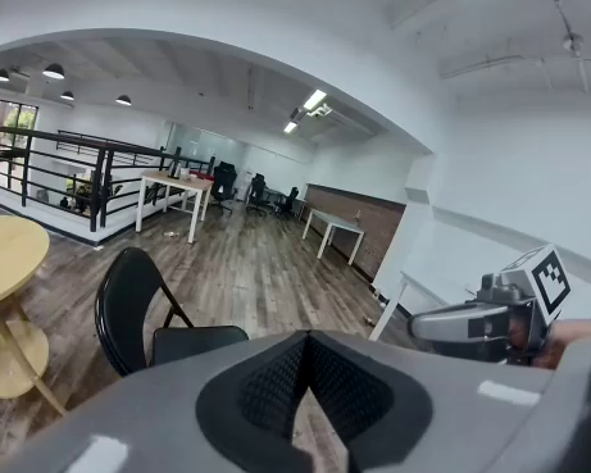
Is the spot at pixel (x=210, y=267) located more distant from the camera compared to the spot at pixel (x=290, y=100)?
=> No
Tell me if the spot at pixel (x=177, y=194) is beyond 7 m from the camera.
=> No
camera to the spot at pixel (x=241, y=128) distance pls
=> Seen from the camera, the spot at pixel (x=241, y=128) lies at a depth of 5.71 m.
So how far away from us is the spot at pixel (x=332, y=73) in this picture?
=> The distance between the camera and the spot at pixel (x=332, y=73) comes out to 1.53 m.
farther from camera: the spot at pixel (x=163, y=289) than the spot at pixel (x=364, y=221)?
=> No
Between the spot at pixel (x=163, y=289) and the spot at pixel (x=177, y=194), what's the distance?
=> The estimated distance from the spot at pixel (x=177, y=194) to the spot at pixel (x=163, y=289) is 4.23 m.
